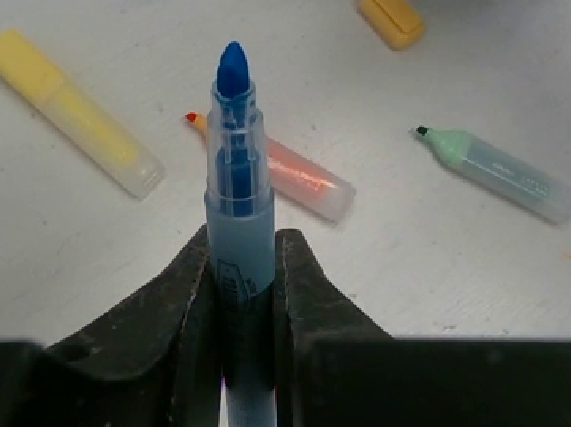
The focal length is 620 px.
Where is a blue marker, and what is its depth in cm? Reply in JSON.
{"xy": [241, 193], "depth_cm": 9.6}
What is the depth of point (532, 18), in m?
0.41
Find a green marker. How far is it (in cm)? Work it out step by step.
Location: (465, 154)
Edge pixels: (486, 187), (504, 153)
Size in the image = √((504 − 486)² + (187 − 153)²) = 38 px
Physical size ≈ 2.3 cm
Depth = focal length × physical size ÷ size in the image = 620 × 2.3 ÷ 38 = 37.5 cm
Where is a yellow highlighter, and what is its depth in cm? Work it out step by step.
Location: (15, 59)
Edge pixels: (58, 129), (88, 97)
Size in the image = √((88 − 58)² + (129 − 97)²) = 44 px
Physical size ≈ 2.4 cm
Depth = focal length × physical size ÷ size in the image = 620 × 2.4 ÷ 44 = 33.8 cm
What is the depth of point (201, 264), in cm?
11.6
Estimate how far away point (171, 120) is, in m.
0.35
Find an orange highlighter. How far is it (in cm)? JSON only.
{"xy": [299, 181], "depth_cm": 34.4}
